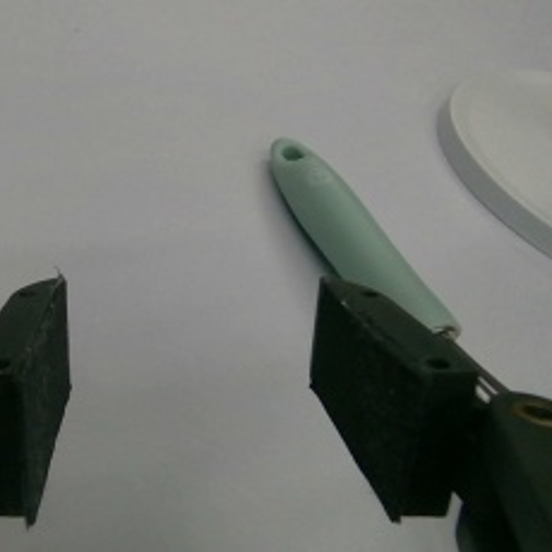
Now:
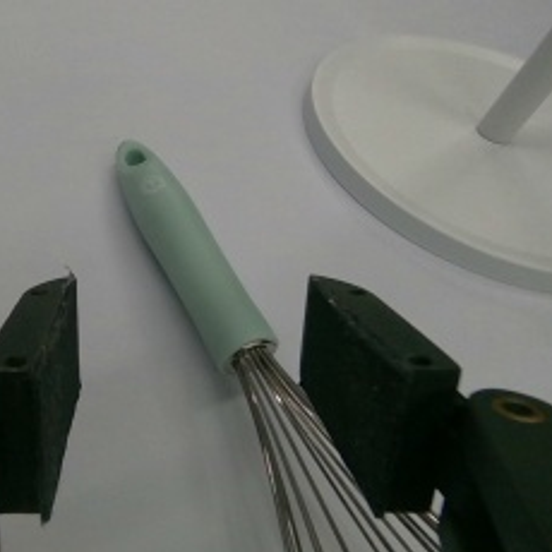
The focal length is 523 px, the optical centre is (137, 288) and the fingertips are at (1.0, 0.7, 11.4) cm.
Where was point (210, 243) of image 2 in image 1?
[381, 235]
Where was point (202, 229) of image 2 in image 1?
[371, 222]
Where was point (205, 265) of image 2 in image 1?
[379, 254]
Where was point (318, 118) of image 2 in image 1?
[459, 139]
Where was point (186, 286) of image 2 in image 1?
[356, 273]
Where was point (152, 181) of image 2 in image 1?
[319, 174]
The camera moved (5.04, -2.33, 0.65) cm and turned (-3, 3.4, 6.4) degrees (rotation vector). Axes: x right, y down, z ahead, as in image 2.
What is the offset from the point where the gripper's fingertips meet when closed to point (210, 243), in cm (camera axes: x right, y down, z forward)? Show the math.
Match in image 1: (381, 235)
Lens distortion: small
With the camera's turn undone = (381, 235) rotated by (3, -3.4, -6.4) degrees = (337, 184)
Shift in x = 337 - 210 = 127 px
Pixels from centre = 337 - 137 = 200 px
Depth = (focal length * move right - pixels from centre * move ahead) / shift = (523 * 5.04 - 200 * 0.65) / 127 = (2635.92 - 130) / 127 = 2505.92 / 127 = 19.7 cm
Right of the camera = (x - centre x) * depth / focal length = (210 - 137) * 19.7 / 523 = 2.7 cm
Down from the camera = (y - centre y) * depth / focal length = (243 - 288) * 19.7 / 523 = -1.7 cm
From the fingertips = (right, down, depth) - fingertips = (2.7, -1.7, 19.7) - (1.0, 0.7, 11.4) = (1.7, -2.4, 8.3) cm
Between the fingers? no
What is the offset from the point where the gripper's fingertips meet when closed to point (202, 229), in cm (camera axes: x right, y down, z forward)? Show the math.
Match in image 1: (371, 222)
Lens distortion: small
With the camera's turn undone = (371, 222) rotated by (3, -3.4, -6.4) degrees = (327, 172)
Shift in x = 327 - 202 = 125 px
Pixels from centre = 327 - 137 = 190 px
Depth = (focal length * move right - pixels from centre * move ahead) / shift = (523 * 5.04 - 190 * 0.65) / 125 = (2635.92 - 123.5) / 125 = 2512.42 / 125 = 20.1 cm
Right of the camera = (x - centre x) * depth / focal length = (202 - 137) * 20.1 / 523 = 2.5 cm
Down from the camera = (y - centre y) * depth / focal length = (229 - 288) * 20.1 / 523 = -2.3 cm
From the fingertips = (right, down, depth) - fingertips = (2.5, -2.3, 20.1) - (1.0, 0.7, 11.4) = (1.5, -3.0, 8.7) cm
Between the fingers? no
